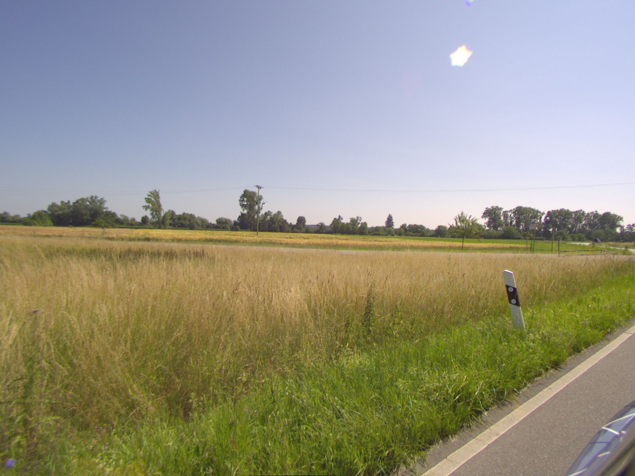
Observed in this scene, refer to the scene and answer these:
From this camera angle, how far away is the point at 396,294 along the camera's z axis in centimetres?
717

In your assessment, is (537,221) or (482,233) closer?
(537,221)

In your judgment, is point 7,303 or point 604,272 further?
point 604,272

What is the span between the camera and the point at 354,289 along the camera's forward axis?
7402mm

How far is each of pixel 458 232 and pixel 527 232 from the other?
9.41 metres

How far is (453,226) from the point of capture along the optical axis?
45.3 meters

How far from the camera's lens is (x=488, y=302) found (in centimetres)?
792

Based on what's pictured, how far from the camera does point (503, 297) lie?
904cm

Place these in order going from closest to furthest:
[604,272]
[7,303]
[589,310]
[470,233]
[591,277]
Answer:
[7,303] → [589,310] → [591,277] → [604,272] → [470,233]

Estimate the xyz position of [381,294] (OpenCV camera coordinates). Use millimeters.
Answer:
(1191, 1029, 7473)

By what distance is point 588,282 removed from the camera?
13652 mm

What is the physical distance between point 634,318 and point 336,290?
568 centimetres

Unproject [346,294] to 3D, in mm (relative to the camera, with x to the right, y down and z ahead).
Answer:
(585, 1102, 8043)

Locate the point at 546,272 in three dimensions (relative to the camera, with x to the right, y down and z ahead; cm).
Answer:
(598, 87, 1063)

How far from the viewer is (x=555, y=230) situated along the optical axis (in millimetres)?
55626

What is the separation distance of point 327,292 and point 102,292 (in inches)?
144

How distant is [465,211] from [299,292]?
40800 millimetres

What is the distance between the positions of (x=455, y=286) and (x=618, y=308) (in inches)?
122

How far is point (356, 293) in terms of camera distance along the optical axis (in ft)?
23.5

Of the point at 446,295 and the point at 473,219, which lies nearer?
the point at 446,295

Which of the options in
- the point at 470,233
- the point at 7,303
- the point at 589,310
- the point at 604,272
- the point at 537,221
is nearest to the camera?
the point at 7,303

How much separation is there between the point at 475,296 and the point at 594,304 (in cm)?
227

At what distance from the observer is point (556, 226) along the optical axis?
5556cm
